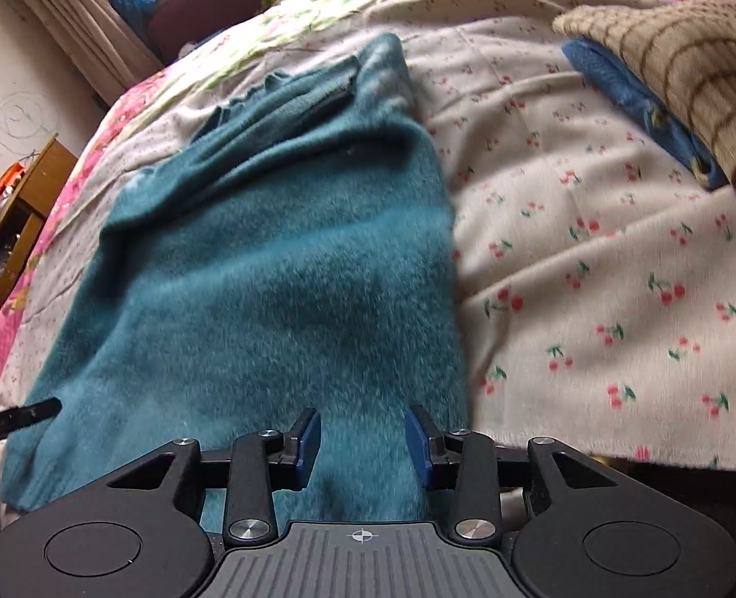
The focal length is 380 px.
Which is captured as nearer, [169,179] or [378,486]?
[378,486]

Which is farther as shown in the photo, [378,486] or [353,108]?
[353,108]

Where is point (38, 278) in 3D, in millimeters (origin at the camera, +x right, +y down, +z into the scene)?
(-681, -56, 583)

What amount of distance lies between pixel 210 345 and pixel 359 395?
0.11 metres

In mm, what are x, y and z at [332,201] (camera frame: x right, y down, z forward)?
(-25, -70, 272)

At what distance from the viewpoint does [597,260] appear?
15.2cm

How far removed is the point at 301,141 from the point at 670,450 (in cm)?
31.9

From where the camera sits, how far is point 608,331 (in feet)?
0.45

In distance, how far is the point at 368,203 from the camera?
0.841ft

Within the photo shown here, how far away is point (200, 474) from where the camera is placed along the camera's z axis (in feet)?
0.26

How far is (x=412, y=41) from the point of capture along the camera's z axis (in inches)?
15.28

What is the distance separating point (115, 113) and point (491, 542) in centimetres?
154.1

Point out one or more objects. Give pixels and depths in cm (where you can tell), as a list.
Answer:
- blue garment (636, 106): 20.4 cm
- brown striped knit (687, 80)

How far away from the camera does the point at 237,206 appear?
1.039 feet

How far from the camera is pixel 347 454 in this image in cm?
16.3

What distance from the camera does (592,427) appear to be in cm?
11.9

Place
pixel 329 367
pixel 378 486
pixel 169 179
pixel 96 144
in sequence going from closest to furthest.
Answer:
pixel 378 486 < pixel 329 367 < pixel 169 179 < pixel 96 144

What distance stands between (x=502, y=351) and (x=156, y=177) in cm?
45.0
